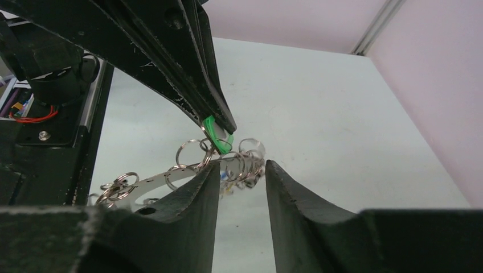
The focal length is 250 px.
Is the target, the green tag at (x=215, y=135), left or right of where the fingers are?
Left
